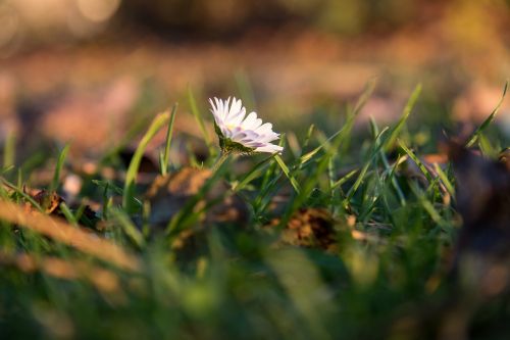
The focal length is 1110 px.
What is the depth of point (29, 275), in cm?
25.5
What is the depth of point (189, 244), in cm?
26.3
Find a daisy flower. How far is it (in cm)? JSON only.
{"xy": [242, 129], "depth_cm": 29.9}
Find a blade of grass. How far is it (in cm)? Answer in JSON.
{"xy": [138, 159], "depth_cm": 29.1}
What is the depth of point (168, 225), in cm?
26.6
